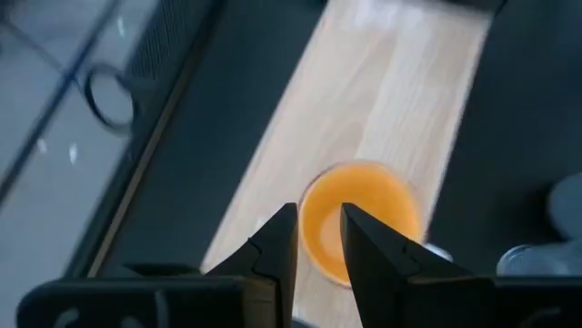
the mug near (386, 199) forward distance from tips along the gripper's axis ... 9.9 centimeters
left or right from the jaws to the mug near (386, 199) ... Right
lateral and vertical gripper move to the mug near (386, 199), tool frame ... Right: 5.7 centimeters and down: 4.1 centimeters
